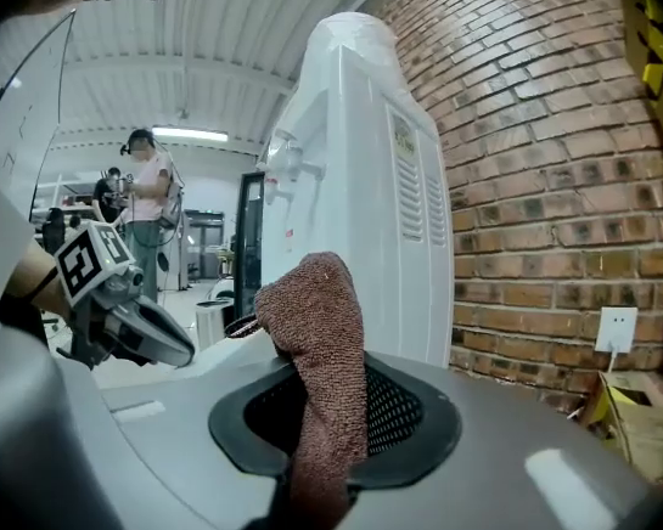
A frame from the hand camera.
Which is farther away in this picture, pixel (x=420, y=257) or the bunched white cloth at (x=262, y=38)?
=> not visible
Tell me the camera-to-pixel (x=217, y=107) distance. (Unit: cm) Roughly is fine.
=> 199 centimetres
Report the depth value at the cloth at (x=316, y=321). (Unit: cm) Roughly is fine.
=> 9 centimetres
